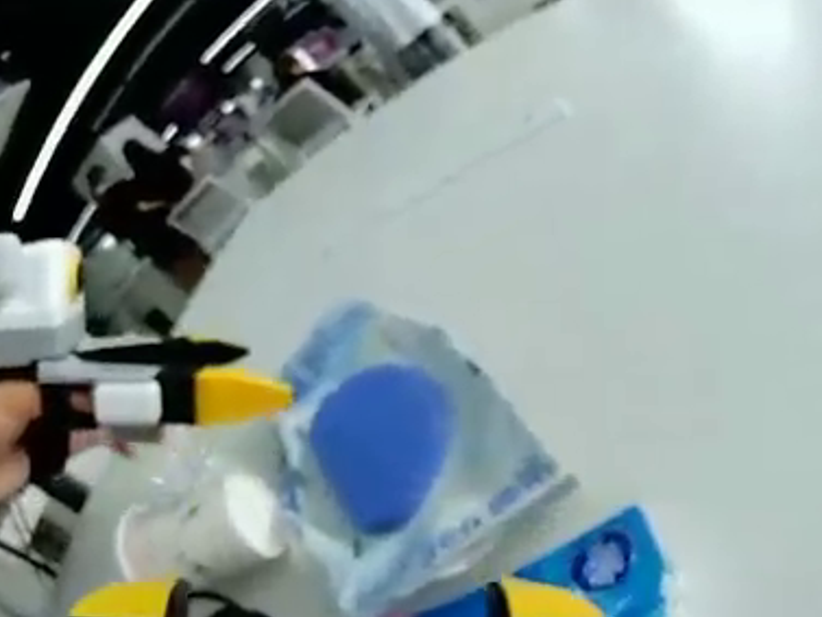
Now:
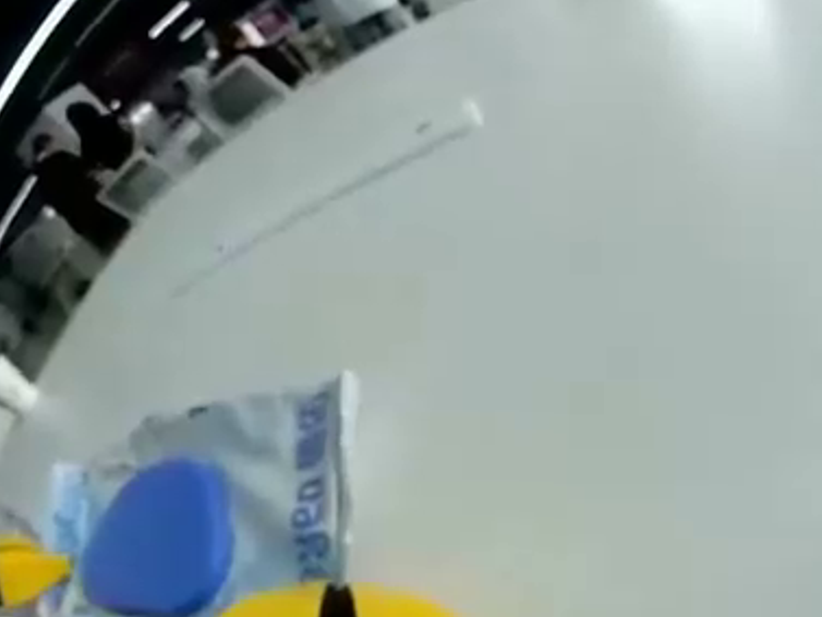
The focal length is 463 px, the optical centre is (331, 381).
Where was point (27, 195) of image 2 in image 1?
[84, 225]
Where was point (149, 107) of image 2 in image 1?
[209, 135]
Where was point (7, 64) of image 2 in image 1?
[64, 95]
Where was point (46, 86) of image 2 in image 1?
[101, 117]
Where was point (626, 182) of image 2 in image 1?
[674, 132]
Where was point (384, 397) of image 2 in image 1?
[562, 251]
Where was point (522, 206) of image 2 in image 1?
[615, 151]
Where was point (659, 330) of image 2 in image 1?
[705, 193]
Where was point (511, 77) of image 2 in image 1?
[583, 78]
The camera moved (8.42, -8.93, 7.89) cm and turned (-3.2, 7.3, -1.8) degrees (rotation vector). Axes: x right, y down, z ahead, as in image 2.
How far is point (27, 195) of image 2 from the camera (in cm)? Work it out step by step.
Same point in image 1: (84, 225)
Lens distortion: too large to triangulate
Depth by eye ≈ 380.7 cm
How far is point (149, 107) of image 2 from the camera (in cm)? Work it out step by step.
Same point in image 1: (209, 135)
Lens distortion: too large to triangulate
Depth by eye ≈ 289.2 cm
